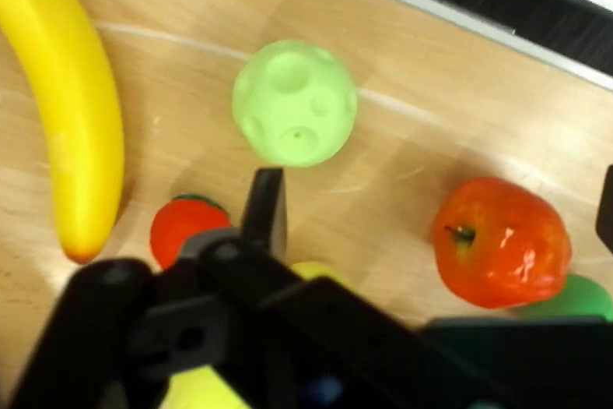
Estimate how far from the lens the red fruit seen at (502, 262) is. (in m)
0.318 m
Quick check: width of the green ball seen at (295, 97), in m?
0.066 m
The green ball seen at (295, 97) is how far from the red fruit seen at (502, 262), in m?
0.146 m
